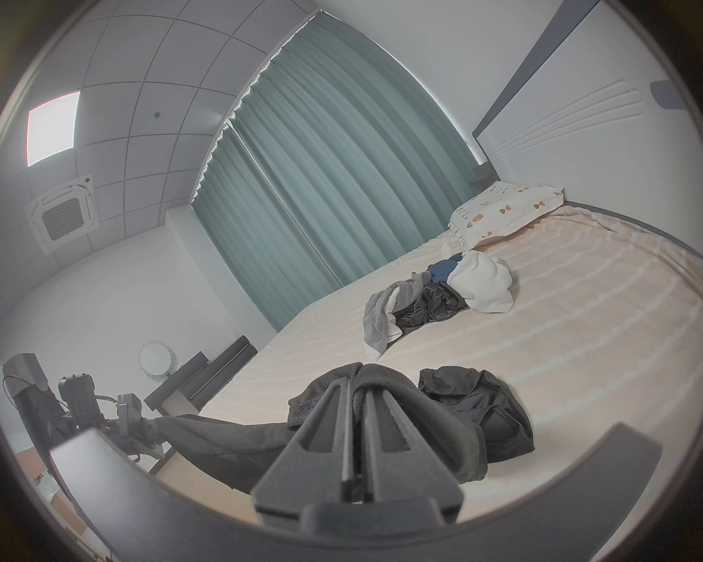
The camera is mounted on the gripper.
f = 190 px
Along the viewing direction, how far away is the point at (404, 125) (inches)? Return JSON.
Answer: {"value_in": 48}
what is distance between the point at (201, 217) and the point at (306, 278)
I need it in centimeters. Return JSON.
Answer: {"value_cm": 219}
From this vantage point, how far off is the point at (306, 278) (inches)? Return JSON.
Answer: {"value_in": 89}
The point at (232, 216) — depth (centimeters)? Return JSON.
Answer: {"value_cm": 226}
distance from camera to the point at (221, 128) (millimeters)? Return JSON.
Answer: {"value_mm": 1683}
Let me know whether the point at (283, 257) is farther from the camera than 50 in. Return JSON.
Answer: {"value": true}
